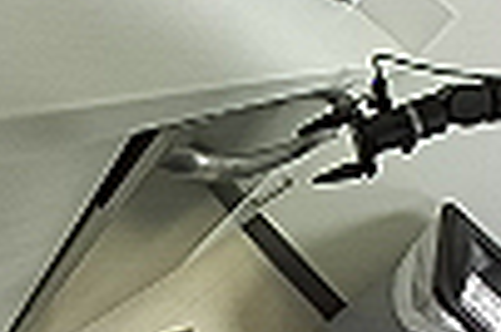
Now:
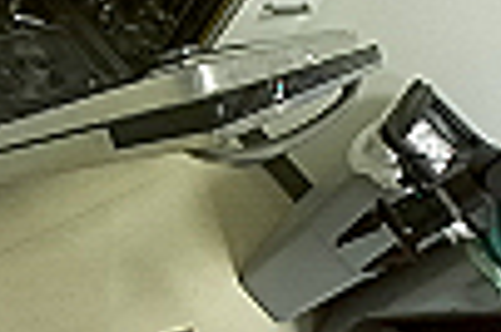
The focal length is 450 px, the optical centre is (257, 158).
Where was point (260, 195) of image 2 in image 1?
[287, 313]
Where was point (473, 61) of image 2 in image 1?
out of view
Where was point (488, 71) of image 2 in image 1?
out of view
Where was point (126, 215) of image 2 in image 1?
out of view
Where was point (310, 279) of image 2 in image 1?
out of view
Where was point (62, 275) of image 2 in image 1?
out of view
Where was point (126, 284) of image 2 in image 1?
out of view
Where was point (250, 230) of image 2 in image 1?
out of view
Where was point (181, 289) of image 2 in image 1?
out of view
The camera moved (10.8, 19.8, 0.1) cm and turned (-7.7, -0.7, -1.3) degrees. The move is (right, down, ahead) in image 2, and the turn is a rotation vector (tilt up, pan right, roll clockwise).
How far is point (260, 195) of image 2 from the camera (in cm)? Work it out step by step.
Match in image 1: (287, 313)
Lens distortion: small
Without the rotation = (287, 313) rotated by (7.7, 0.7, 1.3) degrees = (289, 249)
Disparity in y = 249 - 195 = 54 px
Pixels from centre = 249 - 158 = 91 px
Depth = (focal length * move down - pixels from centre * move ahead) / disparity = (450 * 19.8 - 91 * 0.1) / 54 = (8910 - 9.1) / 54 = 8900.9 / 54 = 164.8 cm
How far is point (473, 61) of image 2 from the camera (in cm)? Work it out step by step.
Match in image 1: out of view, so can't triangulate
Depth ≈ 127.6 cm
